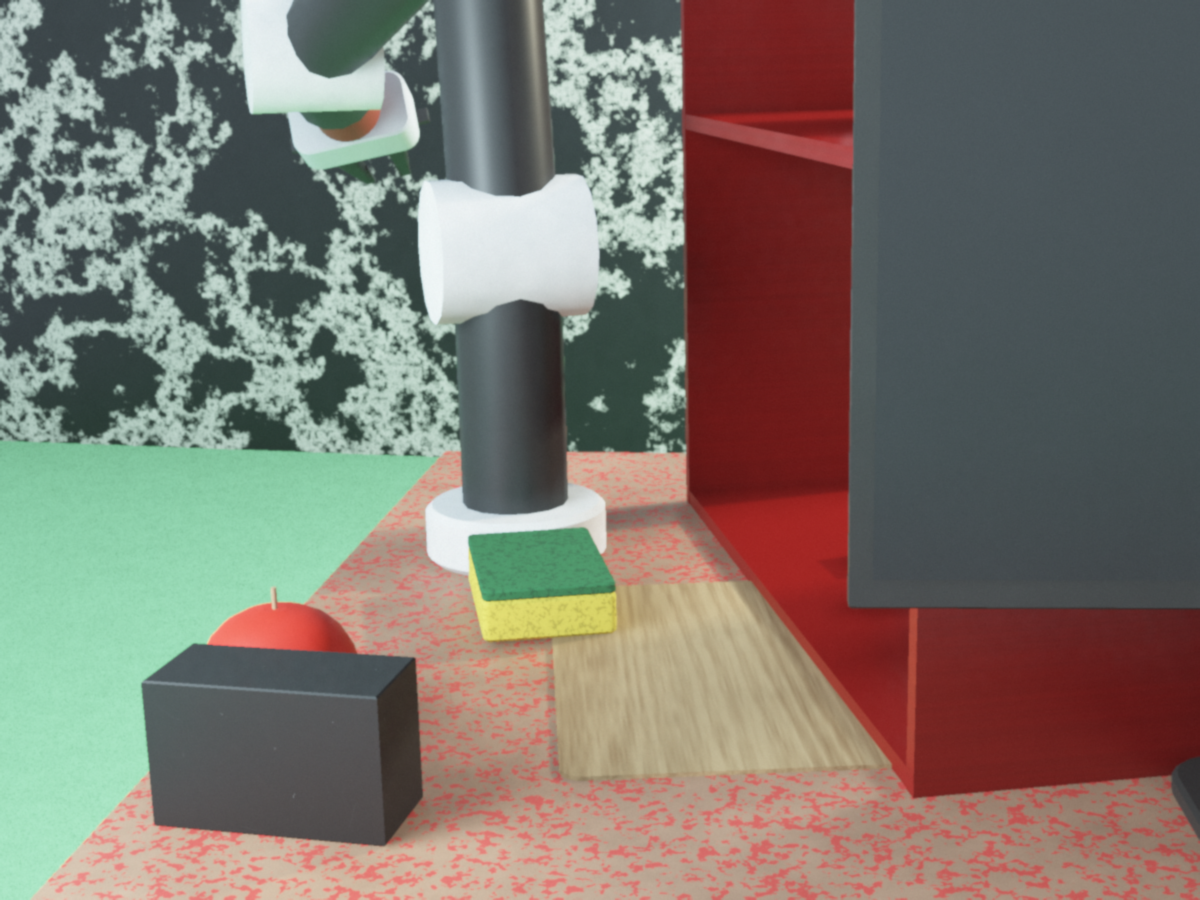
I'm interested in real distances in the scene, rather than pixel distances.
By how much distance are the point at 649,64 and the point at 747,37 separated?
113.38 inches

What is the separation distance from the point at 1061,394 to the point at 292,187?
12.384 feet

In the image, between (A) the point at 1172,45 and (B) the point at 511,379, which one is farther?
(B) the point at 511,379

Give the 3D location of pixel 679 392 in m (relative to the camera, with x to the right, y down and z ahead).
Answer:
(0.194, -0.140, 4.106)

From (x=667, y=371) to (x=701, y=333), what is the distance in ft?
9.64

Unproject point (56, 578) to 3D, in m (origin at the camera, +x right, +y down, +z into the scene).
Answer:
(-1.091, 0.258, 3.377)

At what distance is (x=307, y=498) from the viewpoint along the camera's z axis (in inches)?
154.81

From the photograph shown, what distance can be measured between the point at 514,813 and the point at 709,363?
513 mm

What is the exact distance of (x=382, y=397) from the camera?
4295 mm

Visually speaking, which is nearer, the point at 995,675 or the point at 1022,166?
the point at 1022,166

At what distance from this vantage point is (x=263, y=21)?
3.951 ft

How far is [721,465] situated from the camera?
1191mm

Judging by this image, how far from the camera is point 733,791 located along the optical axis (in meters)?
0.74

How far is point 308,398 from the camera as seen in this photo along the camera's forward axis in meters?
4.34

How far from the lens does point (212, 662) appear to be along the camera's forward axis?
721 mm

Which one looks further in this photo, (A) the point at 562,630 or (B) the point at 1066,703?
(A) the point at 562,630

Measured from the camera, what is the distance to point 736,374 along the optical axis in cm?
117.7
